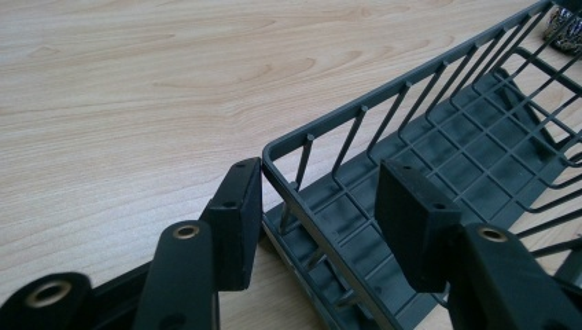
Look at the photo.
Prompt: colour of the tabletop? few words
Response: light wood, pale beige

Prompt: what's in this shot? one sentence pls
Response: A wrist-camera view of two dark gripper fingers at the near end of a dark wire-style rack on a light wood-grain surface, with part of a dark mesh-like object in the top right corner.

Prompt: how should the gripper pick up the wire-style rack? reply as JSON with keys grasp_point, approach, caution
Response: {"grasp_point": "top rim at the near end", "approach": "one finger on each side of the rim, then close gently", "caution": "lift slowly and keep it level, since holding one end may make it tip"}

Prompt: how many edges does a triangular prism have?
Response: nine edges

Prompt: Estimate how far from the lens the basket at column 438, row 145 is.
Response: Approx. 237 mm.

Prompt: How much more distant than the spot at pixel column 245, row 246 is the spot at pixel column 299, row 241?
Response: Approx. 107 mm.

